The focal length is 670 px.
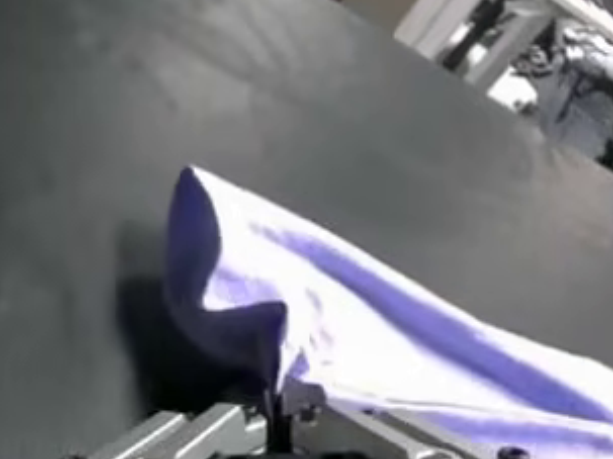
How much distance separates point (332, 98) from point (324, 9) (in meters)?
0.14

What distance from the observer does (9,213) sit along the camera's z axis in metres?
0.23

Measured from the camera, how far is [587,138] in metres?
4.01

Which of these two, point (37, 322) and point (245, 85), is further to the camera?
point (245, 85)

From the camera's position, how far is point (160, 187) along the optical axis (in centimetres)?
29.3

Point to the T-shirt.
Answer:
(488,417)

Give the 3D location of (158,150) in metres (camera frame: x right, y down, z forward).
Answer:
(-0.070, -0.037, 0.309)

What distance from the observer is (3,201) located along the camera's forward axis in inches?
9.29

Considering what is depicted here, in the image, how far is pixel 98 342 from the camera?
0.719ft

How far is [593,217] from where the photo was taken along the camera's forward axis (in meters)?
0.60

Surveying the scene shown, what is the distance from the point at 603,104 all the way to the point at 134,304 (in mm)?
5005

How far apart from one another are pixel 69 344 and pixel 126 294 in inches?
1.38

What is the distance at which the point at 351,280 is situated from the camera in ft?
0.94

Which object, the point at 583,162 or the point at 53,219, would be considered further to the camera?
the point at 583,162

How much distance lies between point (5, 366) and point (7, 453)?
0.090 feet

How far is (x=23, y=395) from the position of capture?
19.1 centimetres

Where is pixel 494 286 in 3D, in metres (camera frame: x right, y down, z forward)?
(0.113, 0.034, 0.415)

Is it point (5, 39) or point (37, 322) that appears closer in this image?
point (37, 322)
